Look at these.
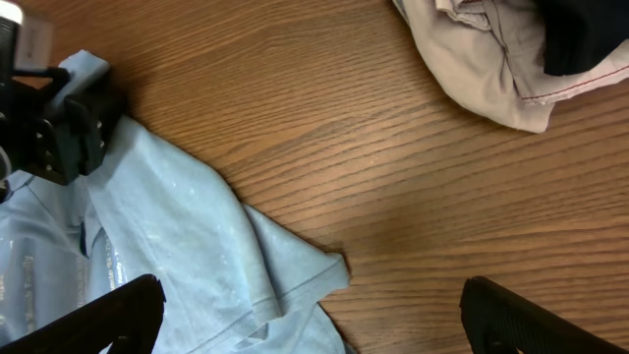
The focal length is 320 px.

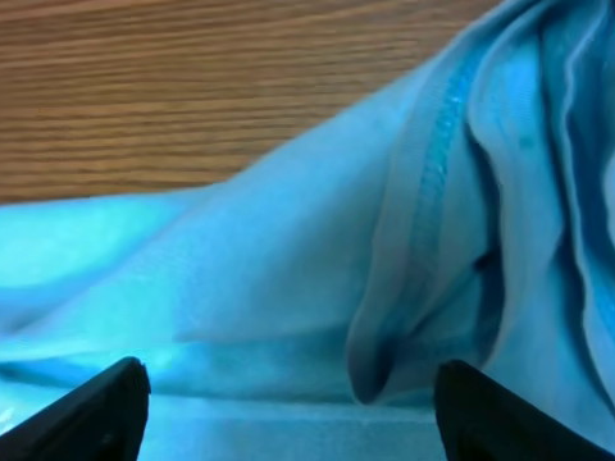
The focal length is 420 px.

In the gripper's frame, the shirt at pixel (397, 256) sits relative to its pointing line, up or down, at 16 mm up.
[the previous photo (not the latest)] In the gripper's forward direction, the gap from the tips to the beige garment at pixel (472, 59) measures 157 mm.
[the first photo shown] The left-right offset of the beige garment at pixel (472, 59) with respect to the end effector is 108 mm to the right.
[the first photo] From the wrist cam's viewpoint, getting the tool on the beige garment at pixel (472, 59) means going up.
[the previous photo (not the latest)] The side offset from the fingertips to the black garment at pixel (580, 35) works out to 133 mm to the right.
